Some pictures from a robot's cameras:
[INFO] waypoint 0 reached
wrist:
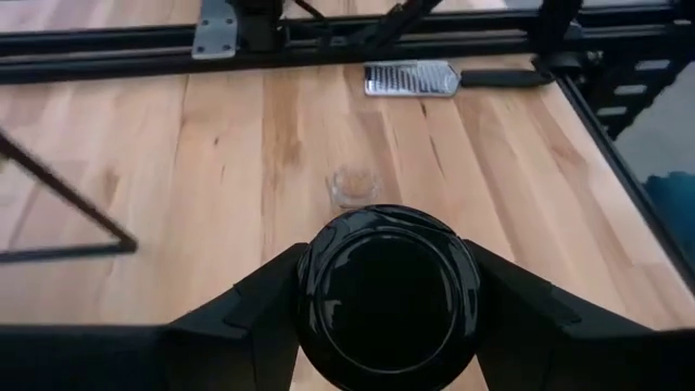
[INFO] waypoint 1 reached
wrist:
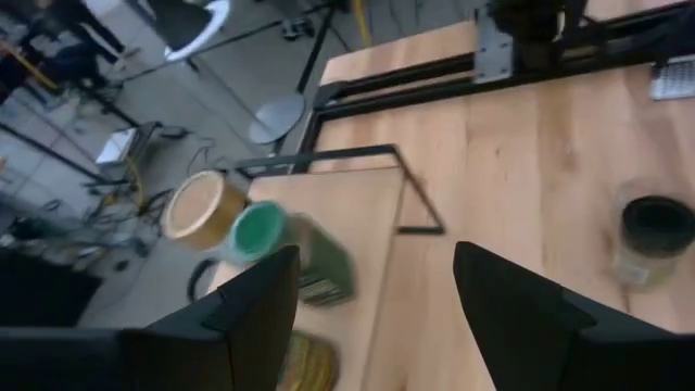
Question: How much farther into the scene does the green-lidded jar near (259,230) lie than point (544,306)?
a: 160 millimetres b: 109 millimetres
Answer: a

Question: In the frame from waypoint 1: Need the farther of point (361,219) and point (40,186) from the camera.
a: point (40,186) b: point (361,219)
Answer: a

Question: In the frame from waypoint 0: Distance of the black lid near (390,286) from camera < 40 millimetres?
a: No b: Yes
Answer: a

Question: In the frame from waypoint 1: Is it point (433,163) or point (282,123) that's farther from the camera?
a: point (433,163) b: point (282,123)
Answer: b

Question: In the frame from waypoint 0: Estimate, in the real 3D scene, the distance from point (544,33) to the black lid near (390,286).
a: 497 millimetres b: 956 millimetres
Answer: a

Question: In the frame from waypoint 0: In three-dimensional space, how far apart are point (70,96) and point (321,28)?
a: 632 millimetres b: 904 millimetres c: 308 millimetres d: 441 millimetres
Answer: c

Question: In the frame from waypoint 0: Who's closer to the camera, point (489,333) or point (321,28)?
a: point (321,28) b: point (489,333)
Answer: b

